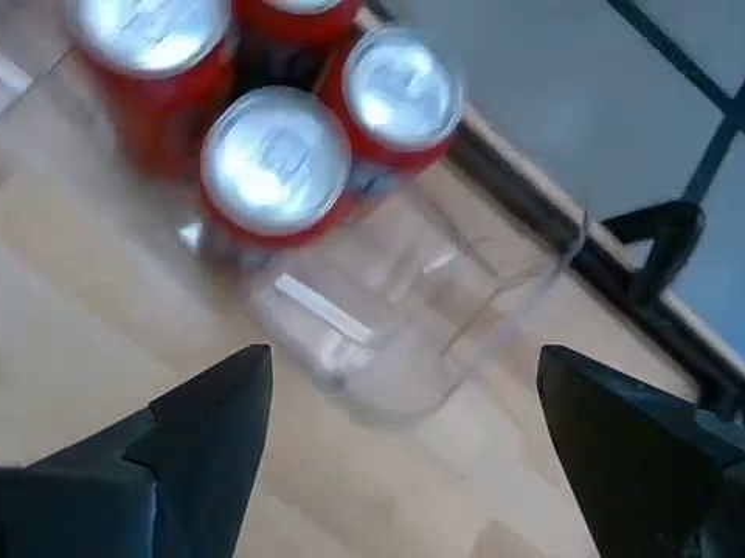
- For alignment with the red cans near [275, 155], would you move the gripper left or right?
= left
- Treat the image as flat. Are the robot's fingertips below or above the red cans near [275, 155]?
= below
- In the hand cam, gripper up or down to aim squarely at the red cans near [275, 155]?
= up
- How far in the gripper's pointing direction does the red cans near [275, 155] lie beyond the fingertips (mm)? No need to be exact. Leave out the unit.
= 104
